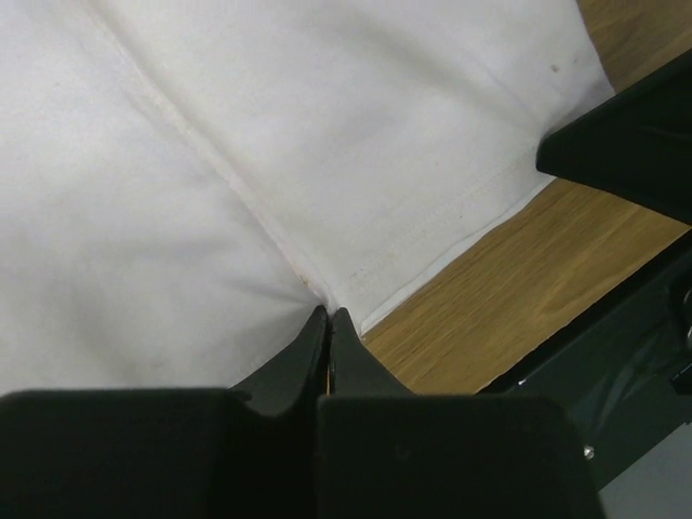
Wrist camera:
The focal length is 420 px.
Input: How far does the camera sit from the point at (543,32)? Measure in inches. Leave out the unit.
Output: 6.1
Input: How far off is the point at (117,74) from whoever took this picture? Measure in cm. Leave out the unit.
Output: 12.0
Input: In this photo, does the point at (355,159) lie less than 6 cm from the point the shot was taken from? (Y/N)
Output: N
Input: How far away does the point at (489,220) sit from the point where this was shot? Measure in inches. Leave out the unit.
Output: 6.9
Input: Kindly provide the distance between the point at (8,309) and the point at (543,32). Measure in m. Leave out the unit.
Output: 0.207
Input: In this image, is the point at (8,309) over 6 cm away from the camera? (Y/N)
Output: Y
